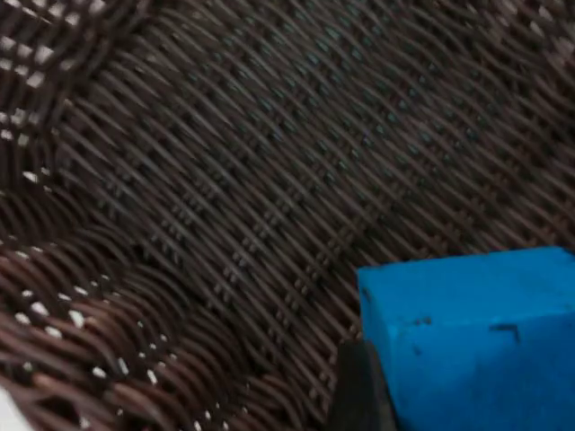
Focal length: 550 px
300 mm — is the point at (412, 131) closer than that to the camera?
yes
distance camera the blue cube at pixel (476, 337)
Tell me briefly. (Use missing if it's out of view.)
93 mm, roughly.
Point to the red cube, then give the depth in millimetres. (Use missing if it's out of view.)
missing
